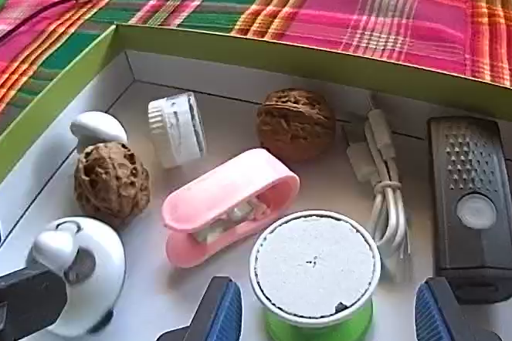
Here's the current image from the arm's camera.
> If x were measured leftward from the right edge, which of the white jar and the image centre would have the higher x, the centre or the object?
the object
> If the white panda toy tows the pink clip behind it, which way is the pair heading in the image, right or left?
left
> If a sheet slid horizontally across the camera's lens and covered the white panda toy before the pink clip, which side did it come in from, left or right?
left
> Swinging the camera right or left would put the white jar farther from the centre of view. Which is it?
right
